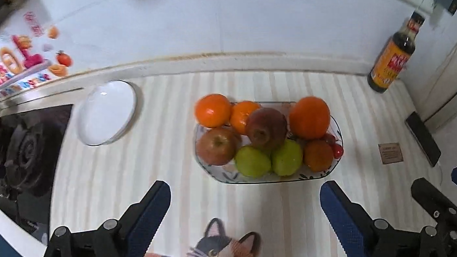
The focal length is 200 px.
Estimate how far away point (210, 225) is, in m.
0.307
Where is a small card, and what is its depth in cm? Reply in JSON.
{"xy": [390, 152], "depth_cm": 37.2}
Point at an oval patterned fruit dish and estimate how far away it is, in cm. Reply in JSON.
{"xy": [227, 174], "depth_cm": 33.8}
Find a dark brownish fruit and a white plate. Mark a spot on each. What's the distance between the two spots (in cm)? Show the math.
Dark brownish fruit: pixel (267, 125), depth: about 28.9 cm
White plate: pixel (107, 110), depth: about 40.3 cm
Gap in the image plane: about 36.5 cm
Depth gap = 40.3 - 28.9 = 11.4 cm
Total distance = sqrt(gap in the image plane^2 + depth gap^2) = sqrt(36.5^2 + 11.4^2) = 38.2 cm
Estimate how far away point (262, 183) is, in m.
0.344
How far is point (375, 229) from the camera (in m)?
0.064
